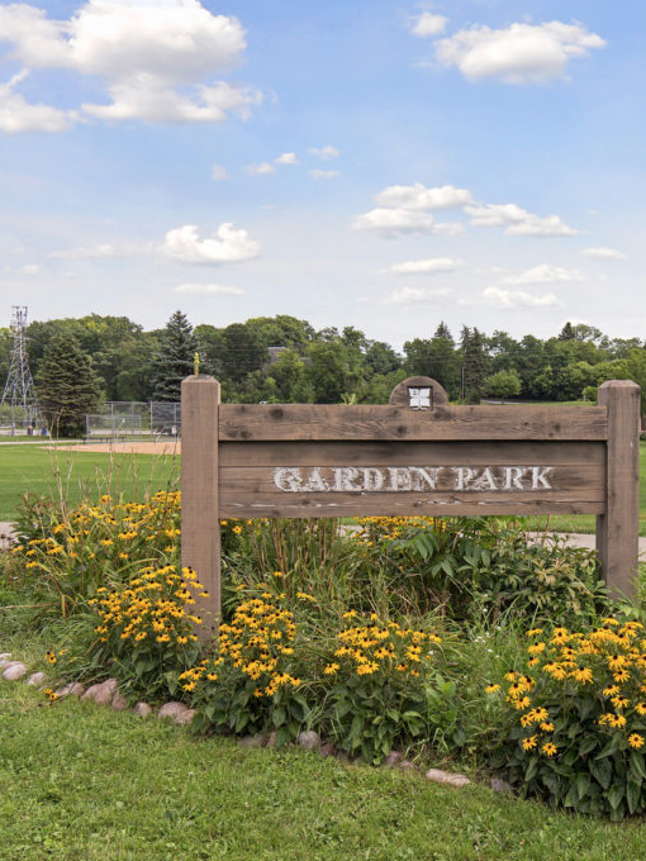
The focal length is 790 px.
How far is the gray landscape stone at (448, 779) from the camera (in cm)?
359.0
